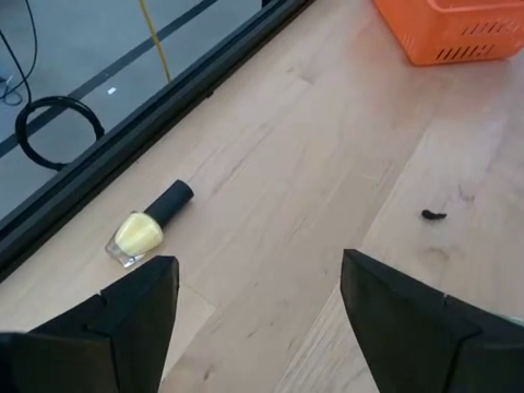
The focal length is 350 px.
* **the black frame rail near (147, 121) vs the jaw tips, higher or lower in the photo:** Higher.
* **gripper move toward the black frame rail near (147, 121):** Left 7 centimeters, up 2 centimeters and forward 16 centimeters.
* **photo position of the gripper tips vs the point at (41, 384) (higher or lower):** Higher.
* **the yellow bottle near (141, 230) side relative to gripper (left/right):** Left.
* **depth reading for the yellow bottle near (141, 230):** 21 centimeters.
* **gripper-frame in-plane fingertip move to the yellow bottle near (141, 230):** Left 6 centimeters and down 3 centimeters.
